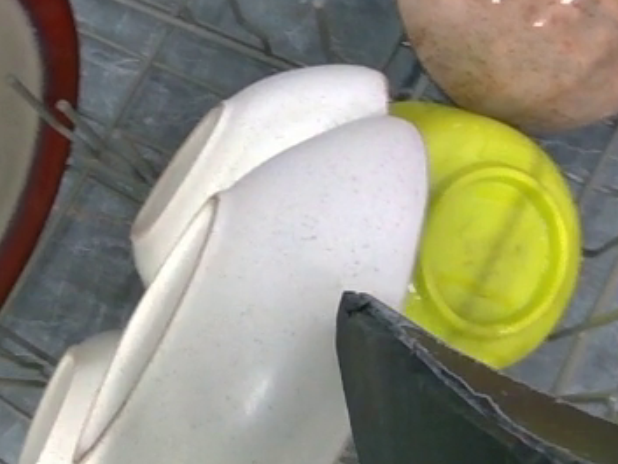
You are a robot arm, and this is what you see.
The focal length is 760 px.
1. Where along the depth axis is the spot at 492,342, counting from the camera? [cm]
27.6 cm
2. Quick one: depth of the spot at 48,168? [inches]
13.9 in
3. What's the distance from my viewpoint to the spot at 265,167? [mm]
195 mm
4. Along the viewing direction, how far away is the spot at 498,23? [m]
0.280 m
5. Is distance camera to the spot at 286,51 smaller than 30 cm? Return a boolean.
false
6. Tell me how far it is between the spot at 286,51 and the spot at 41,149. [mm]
144 mm
